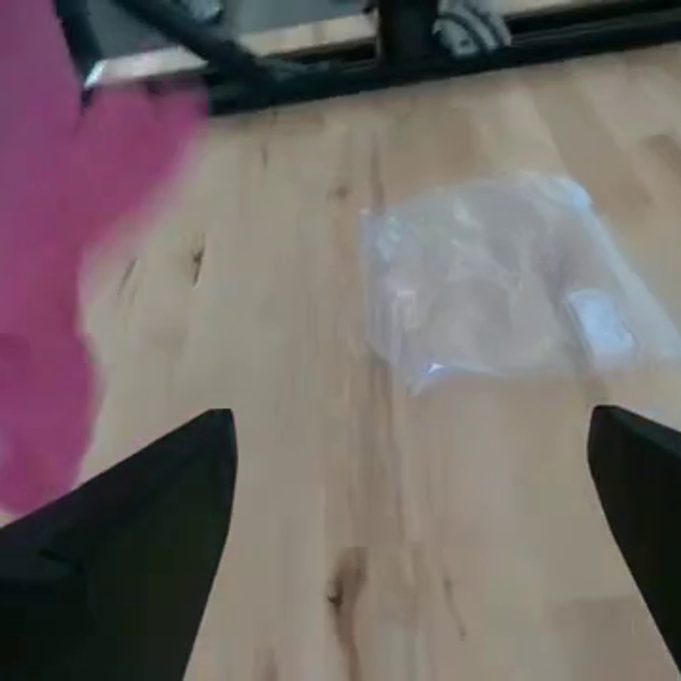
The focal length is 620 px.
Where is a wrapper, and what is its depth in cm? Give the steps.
Location: (511, 275)
Endpoints: (366, 298), (630, 263)
Size in pixels = √((630 − 366)² + (298 − 263)²) = 266 px
True size ≈ 15.8 cm
Distance from the camera = focal length × true size ÷ size in pixels = 620 × 15.8 ÷ 266 = 36.8 cm
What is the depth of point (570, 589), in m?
0.246
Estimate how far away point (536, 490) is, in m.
0.277
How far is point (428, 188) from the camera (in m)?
0.446
